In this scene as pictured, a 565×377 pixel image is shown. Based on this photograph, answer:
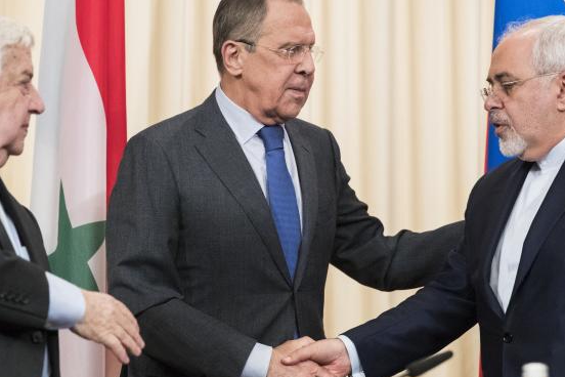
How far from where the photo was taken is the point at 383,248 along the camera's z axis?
396 centimetres

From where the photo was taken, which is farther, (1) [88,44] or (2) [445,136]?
(2) [445,136]

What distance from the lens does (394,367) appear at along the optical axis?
3703 millimetres

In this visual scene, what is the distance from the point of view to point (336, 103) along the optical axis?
195 inches

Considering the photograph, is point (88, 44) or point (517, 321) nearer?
point (517, 321)

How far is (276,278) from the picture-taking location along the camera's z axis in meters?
3.47

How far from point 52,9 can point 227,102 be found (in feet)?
2.98

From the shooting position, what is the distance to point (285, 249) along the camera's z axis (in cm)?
353

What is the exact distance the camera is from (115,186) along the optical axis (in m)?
3.56

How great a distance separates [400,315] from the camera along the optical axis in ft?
12.2

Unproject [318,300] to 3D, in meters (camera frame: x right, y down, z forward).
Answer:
(0.10, 0.32, 3.60)

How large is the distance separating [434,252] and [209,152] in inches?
33.6

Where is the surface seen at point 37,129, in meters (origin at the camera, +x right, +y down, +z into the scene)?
(-0.81, -0.19, 4.18)

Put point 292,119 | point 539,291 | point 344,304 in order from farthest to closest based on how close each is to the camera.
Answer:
point 344,304, point 292,119, point 539,291

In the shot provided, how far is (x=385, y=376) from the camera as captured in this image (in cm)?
370

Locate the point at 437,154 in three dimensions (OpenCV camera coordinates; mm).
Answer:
(611, -135, 5005)

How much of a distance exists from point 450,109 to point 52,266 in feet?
5.83

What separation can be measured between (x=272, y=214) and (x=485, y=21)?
6.19 ft

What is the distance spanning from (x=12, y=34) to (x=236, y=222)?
0.83m

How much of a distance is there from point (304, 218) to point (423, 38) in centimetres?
168

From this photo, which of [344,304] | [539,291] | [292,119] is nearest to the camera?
[539,291]

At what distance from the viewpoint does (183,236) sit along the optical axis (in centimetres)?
349

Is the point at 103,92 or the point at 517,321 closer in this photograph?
the point at 517,321
